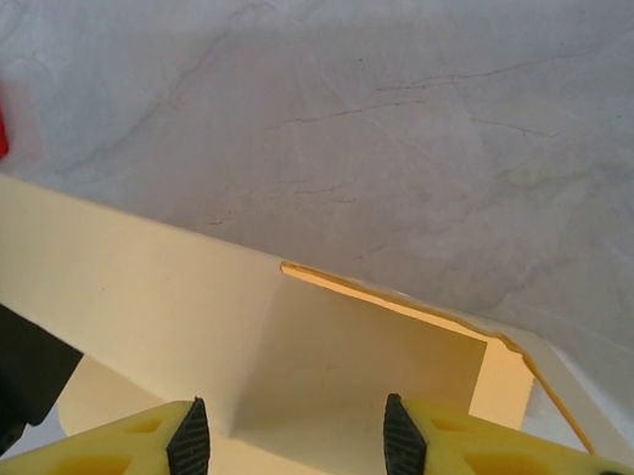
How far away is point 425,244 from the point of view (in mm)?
186

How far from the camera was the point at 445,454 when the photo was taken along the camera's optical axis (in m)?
0.067

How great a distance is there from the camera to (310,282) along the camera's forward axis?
10.8cm

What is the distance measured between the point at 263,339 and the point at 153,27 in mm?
216

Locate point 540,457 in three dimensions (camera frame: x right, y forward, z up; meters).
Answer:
(0.031, 0.067, -0.030)

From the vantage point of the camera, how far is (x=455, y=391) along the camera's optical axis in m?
0.101

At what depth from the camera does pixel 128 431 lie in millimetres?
73

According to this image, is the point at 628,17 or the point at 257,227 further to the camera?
the point at 257,227

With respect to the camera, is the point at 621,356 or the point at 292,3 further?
the point at 292,3

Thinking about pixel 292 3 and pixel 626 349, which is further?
pixel 292 3

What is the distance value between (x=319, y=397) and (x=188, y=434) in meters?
0.035

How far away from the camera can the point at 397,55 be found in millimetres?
189

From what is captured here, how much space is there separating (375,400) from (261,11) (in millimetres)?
186

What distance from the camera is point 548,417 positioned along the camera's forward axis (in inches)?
6.56

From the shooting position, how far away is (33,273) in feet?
0.463

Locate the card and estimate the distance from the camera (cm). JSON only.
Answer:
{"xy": [147, 304], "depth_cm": 12.2}

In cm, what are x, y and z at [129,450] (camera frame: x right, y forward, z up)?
(-2.7, 6.7, -3.1)

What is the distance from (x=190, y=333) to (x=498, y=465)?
0.074m
